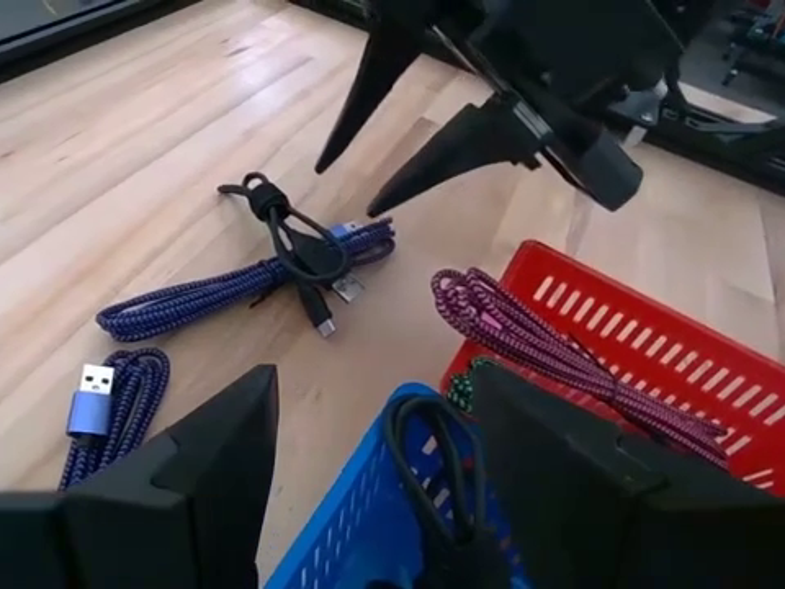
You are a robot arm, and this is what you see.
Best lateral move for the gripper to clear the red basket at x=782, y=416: left.
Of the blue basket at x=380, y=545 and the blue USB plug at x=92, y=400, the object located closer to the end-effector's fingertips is the blue basket.
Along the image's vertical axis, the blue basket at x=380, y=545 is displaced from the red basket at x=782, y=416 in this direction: down.
